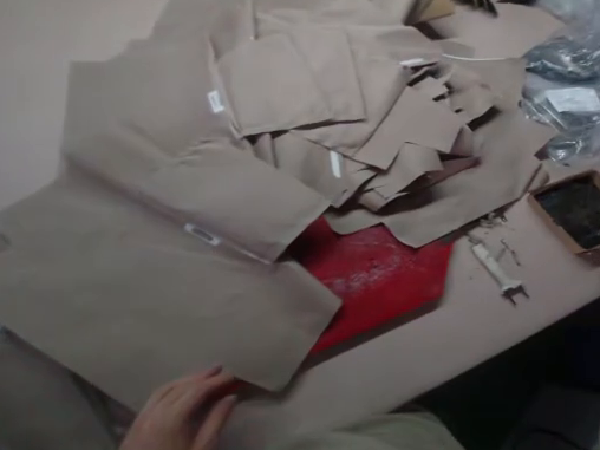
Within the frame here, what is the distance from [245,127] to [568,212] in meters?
0.578

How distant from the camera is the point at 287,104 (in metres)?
0.590

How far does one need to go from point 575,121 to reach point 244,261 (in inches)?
27.35

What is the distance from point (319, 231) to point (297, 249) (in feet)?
0.154

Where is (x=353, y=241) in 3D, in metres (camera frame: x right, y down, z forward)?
(0.082, 0.034, 0.590)

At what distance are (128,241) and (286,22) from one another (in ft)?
1.728

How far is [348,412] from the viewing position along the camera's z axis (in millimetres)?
539

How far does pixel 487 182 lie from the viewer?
1.985 feet

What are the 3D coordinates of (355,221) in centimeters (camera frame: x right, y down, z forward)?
(8.5, -0.6, 59.2)

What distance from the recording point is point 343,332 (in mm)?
551

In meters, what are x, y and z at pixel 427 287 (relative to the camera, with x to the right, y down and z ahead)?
(0.189, 0.127, 0.556)

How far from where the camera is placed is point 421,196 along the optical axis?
58.3 cm

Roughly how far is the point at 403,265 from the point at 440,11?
26.99 inches

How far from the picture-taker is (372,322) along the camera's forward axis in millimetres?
552

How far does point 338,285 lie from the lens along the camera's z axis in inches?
22.45

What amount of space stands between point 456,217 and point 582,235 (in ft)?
0.763

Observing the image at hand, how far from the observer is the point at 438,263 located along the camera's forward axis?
1.852 ft

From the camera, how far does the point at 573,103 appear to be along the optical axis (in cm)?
61.9
